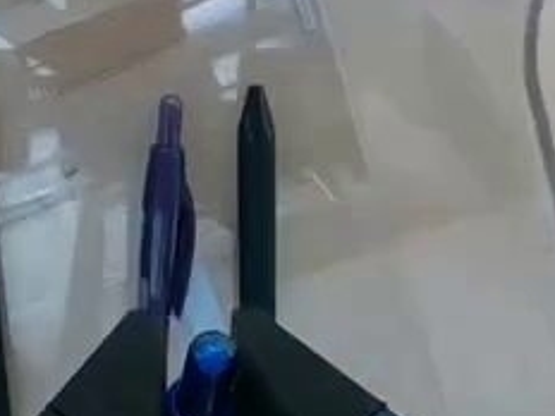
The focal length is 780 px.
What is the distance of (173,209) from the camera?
0.21 metres

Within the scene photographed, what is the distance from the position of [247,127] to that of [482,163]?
68 mm

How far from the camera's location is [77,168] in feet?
0.68

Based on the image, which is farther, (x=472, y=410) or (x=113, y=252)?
(x=472, y=410)

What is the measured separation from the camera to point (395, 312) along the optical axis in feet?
0.78

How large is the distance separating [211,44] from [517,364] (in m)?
0.14

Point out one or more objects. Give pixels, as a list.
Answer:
- blue pen (173, 297)

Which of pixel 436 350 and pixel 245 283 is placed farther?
pixel 436 350

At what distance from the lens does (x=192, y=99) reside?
0.21 m

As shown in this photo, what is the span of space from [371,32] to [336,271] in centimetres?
6.8

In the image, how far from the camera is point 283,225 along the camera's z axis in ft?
0.73

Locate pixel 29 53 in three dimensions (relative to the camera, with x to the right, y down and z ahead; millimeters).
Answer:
(-65, -41, 198)

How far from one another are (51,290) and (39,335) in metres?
0.01

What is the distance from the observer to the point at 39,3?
19.5cm

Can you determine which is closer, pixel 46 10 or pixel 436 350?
pixel 46 10

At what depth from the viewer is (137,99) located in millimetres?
206

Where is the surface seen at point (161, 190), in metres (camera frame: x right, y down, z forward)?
(-0.032, -0.005, 0.207)

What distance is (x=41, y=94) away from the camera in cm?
20.1
